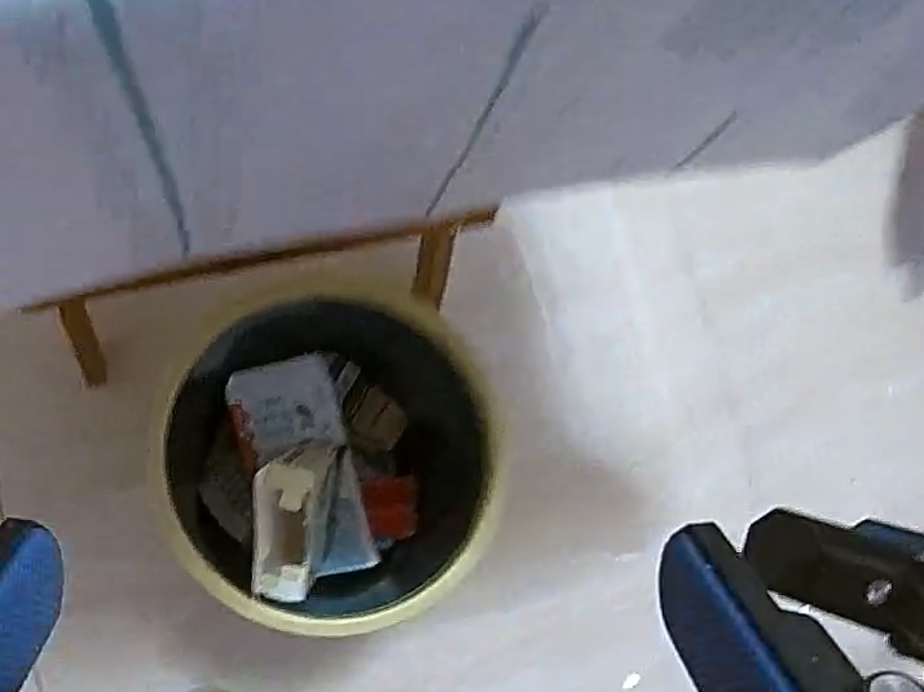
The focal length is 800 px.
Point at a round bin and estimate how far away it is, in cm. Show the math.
Location: (395, 340)
Edges: (328, 289), (328, 635)
Apparent size = 635 - 289 = 346 px
Physical size ~ 23.1 cm
Distance = focal length * physical size / apparent size = 800 * 23.1 / 346 = 53.4 cm
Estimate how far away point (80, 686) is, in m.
0.650
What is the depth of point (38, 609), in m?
0.104
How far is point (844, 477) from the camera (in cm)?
82.2
